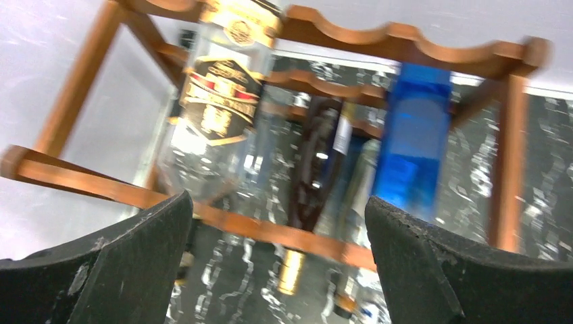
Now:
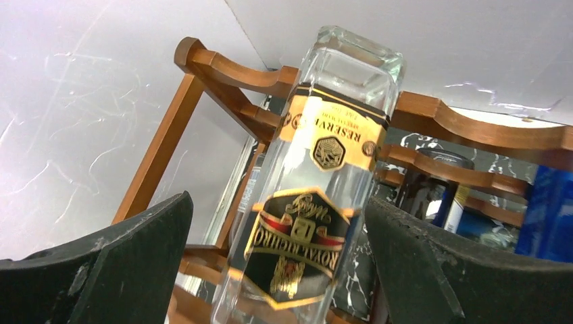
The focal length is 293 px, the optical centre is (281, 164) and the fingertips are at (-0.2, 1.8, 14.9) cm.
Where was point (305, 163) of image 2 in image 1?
[223, 38]
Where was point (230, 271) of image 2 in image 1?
[171, 120]
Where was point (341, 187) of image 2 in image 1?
[251, 58]
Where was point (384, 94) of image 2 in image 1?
out of view
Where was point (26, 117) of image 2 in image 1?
out of view
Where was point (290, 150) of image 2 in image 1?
[211, 29]
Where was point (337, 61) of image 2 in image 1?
out of view
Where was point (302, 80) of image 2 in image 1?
out of view
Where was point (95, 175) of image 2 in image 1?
[13, 101]
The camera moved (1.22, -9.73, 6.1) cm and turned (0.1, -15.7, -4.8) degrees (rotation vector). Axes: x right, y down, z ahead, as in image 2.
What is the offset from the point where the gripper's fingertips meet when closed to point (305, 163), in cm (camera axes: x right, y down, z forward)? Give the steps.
In image 1: (223, 38)
Lens distortion: small
With the camera's turn undone = (223, 38) rotated by (-0.1, 15.7, 4.8) degrees = (315, 39)
Disparity in y = 39 - 163 = -124 px
Pixels from centre = 39 - 164 = -125 px
Depth = (focal length * move down - pixels from centre * move ahead) / disparity = (293 * (-9.73) - (-125) * 6.1) / (-124) = (-2850.89 - (-762.5)) / (-124) = -2088.39 / (-124) = 16.8 cm
Right of the camera = (x - centre x) * depth / focal length = (305 - 281) * 16.8 / 293 = 1.4 cm
Down from the camera = (y - centre y) * depth / focal length = (163 - 164) * 16.8 / 293 = -0.1 cm
From the fingertips = (right, down, depth) - fingertips = (1.4, -0.1, 16.8) - (-0.2, 1.8, 14.9) = (1.6, -1.9, 1.9) cm
Between the fingers? no
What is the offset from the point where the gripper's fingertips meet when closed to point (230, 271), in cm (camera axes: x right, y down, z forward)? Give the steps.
In image 1: (171, 120)
Lens distortion: small
With the camera's turn undone = (171, 120) rotated by (-0.1, 15.7, 4.8) degrees = (260, 118)
Disparity in y = 118 - 271 = -153 px
Pixels from centre = 118 - 164 = -46 px
Depth = (focal length * move down - pixels from centre * move ahead) / disparity = (293 * (-9.73) - (-46) * 6.1) / (-153) = (-2850.89 - (-280.6)) / (-153) = -2570.29 / (-153) = 16.8 cm
Right of the camera = (x - centre x) * depth / focal length = (230 - 281) * 16.8 / 293 = -2.9 cm
Down from the camera = (y - centre y) * depth / focal length = (271 - 164) * 16.8 / 293 = 6.1 cm
From the fingertips = (right, down, depth) - fingertips = (-2.9, 6.1, 16.8) - (-0.2, 1.8, 14.9) = (-2.7, 4.3, 1.9) cm
Between the fingers? no
